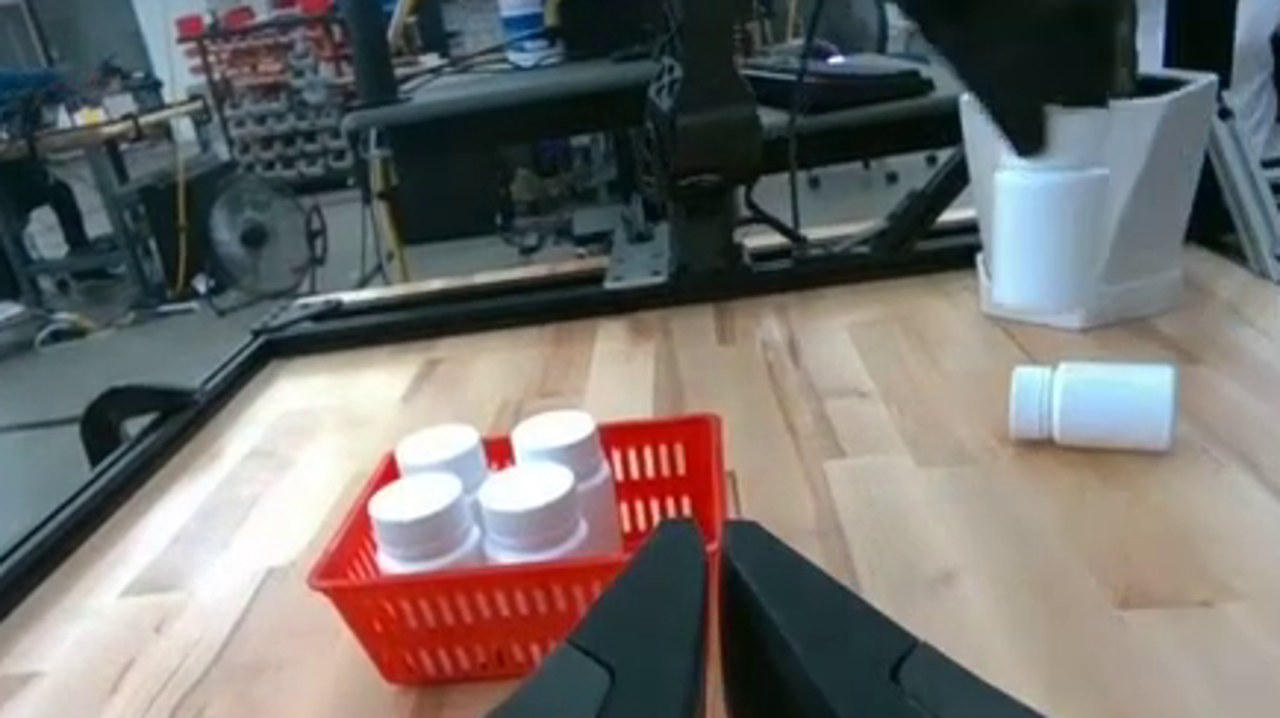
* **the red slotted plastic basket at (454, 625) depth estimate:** 0.336 m.
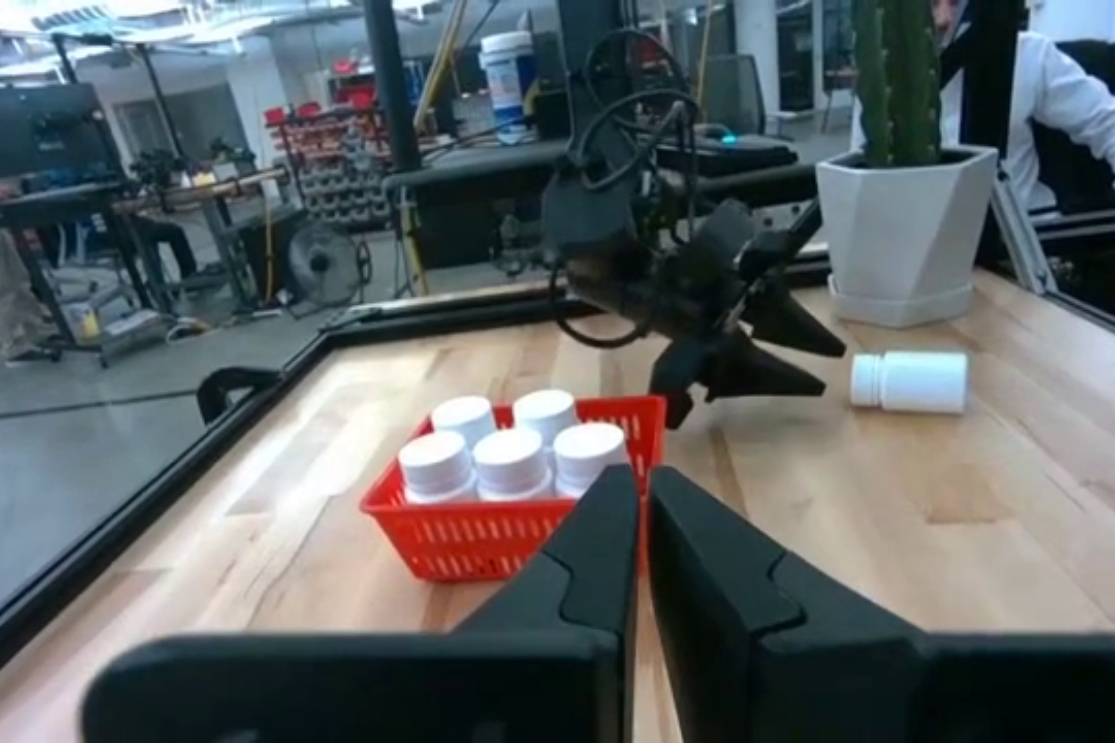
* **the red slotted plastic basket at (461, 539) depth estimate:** 0.334 m.
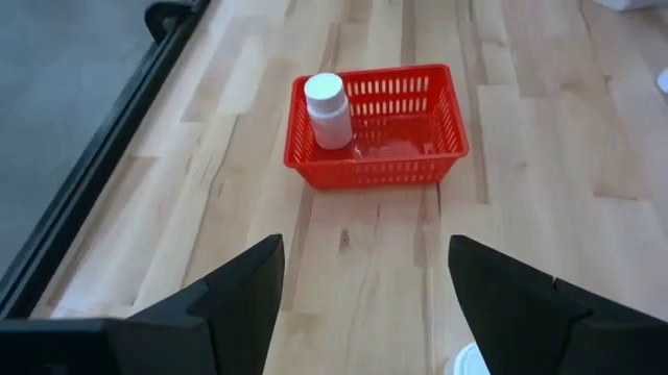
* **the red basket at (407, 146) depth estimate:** 0.352 m.
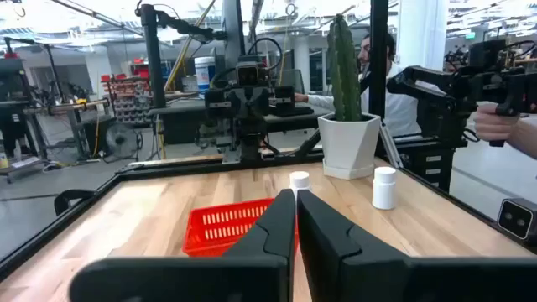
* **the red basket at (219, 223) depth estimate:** 0.407 m.
